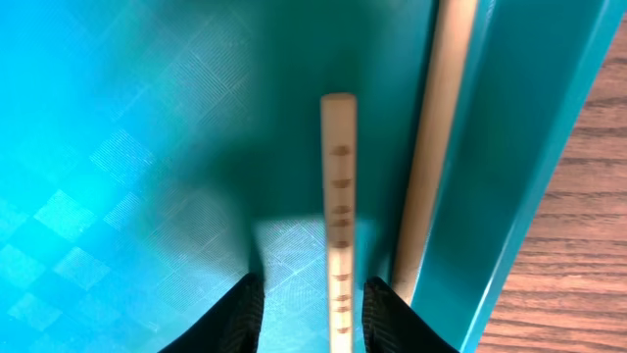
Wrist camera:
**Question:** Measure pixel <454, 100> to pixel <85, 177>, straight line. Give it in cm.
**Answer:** roughly 9.5 cm

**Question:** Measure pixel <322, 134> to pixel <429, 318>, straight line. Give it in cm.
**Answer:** roughly 6.8 cm

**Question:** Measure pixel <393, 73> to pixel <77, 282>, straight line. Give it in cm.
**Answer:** roughly 11.0 cm

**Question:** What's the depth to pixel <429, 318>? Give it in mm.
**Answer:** roughly 99 mm

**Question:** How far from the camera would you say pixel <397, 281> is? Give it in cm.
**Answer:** roughly 9.5 cm

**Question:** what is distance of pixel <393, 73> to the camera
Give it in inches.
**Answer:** roughly 2.9 in

